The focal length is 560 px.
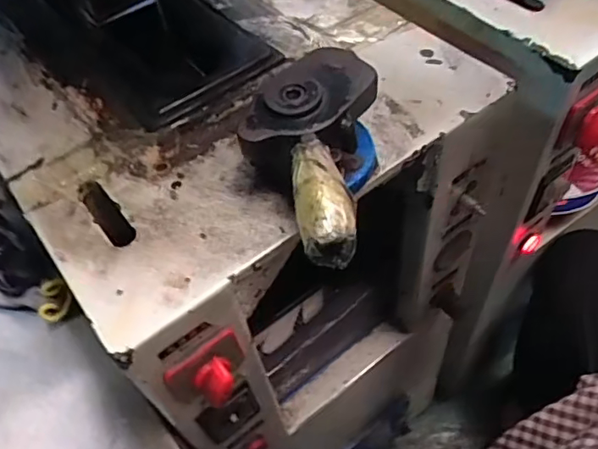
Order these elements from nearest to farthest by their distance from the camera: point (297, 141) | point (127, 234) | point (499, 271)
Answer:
point (297, 141)
point (127, 234)
point (499, 271)

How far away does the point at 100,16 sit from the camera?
23.75 inches

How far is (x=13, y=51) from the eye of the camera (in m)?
0.59

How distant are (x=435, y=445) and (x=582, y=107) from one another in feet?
2.74

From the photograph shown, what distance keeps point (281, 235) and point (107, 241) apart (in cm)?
13.4

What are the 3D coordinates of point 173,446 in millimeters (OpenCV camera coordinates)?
(-109, 192, 483)

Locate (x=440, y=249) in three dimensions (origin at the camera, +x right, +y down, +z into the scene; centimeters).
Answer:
(15.9, 2.8, 62.7)

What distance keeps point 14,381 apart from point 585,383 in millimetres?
639

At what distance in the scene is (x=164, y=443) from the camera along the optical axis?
485 mm

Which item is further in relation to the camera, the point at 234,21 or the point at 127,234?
the point at 234,21

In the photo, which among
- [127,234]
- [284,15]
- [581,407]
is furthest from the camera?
[581,407]

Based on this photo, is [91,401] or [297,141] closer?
[297,141]

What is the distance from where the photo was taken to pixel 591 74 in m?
0.53

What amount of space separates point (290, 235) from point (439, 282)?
34.5 cm

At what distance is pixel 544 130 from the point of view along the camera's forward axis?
1.818 ft

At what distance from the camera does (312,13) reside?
0.59m

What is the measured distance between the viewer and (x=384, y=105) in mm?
491

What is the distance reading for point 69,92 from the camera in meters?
0.54

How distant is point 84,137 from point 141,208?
117 millimetres

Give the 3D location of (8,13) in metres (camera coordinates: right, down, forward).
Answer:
(-0.334, -0.242, 0.638)

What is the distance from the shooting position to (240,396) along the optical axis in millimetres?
518

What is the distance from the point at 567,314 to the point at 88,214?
0.76 metres

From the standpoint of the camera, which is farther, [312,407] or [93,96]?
[312,407]
